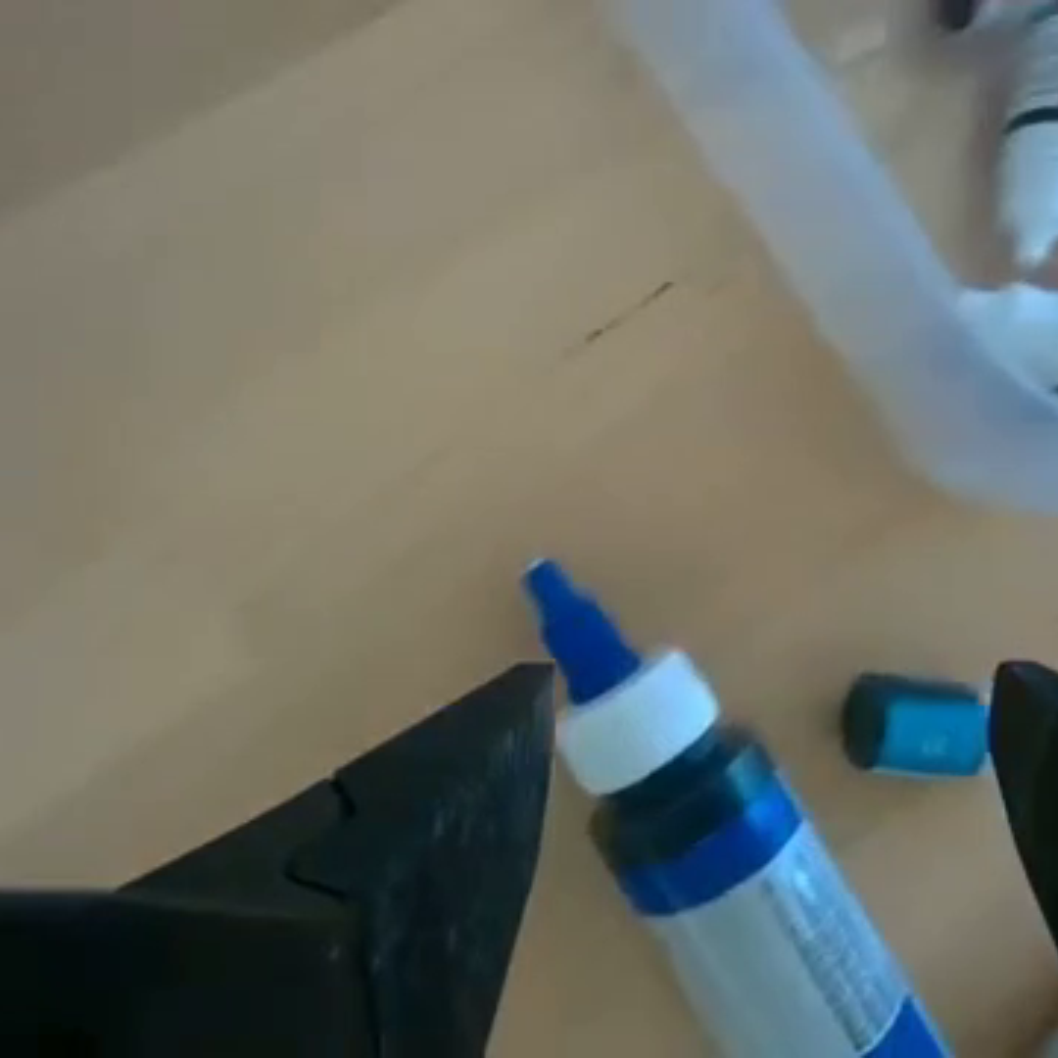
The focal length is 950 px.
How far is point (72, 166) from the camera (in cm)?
17.7
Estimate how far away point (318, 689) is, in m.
0.179
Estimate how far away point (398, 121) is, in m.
0.189
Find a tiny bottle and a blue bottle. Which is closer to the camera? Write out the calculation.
Tiny bottle: pixel (1050, 133), depth ≈ 19.5 cm
Blue bottle: pixel (789, 974), depth ≈ 15.8 cm
Depths: 15.8 < 19.5
Closer: blue bottle
